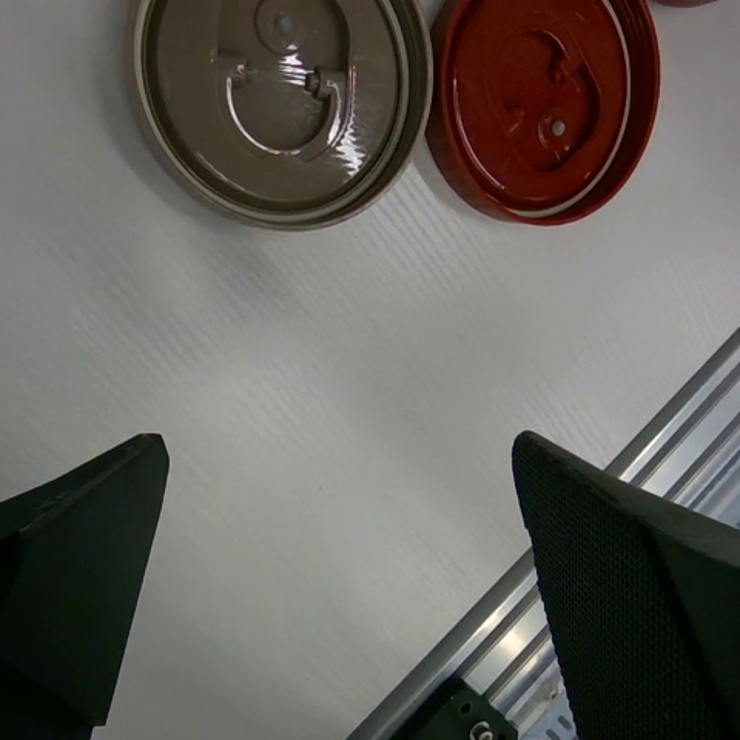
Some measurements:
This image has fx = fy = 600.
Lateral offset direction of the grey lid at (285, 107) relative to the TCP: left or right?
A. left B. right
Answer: A. left
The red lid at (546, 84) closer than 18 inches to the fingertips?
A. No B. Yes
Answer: B. Yes
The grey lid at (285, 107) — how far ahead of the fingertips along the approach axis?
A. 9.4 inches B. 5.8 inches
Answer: B. 5.8 inches
